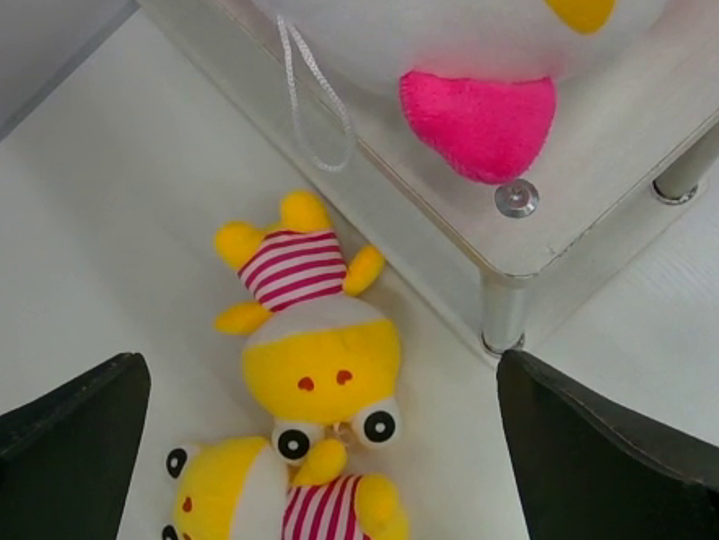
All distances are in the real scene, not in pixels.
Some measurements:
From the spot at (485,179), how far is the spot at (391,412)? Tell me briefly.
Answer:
Somewhere around 0.344 meters.
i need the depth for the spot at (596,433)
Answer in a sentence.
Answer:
Its depth is about 0.097 meters.
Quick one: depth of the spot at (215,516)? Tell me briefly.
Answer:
Roughly 0.439 meters.
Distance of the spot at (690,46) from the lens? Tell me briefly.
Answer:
Depth: 0.185 meters.
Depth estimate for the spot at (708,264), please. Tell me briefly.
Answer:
Roughly 0.499 meters from the viewpoint.
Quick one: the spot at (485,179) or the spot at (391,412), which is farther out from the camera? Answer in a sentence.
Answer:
My answer is the spot at (391,412).
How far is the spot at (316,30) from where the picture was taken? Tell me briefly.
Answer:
Around 0.157 meters.
